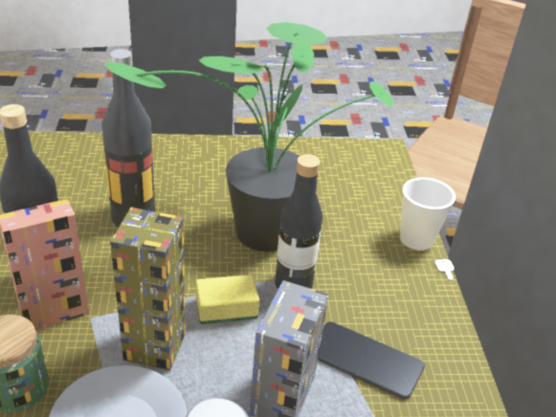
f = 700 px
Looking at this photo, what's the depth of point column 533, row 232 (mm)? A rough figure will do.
1248 mm.
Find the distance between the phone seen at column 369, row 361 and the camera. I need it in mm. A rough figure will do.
969 mm.
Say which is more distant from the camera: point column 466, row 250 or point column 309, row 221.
Point column 466, row 250.
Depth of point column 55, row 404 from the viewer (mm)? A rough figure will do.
859 mm.
